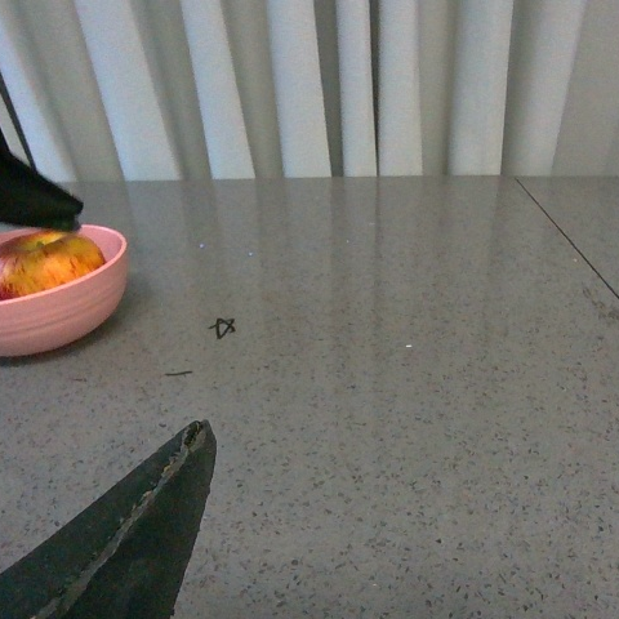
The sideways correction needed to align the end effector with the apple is 220 mm left.
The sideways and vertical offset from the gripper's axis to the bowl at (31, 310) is 204 mm left and 77 mm down.
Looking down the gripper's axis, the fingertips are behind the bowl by 183 mm.
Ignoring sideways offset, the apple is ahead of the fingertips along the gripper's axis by 228 mm.
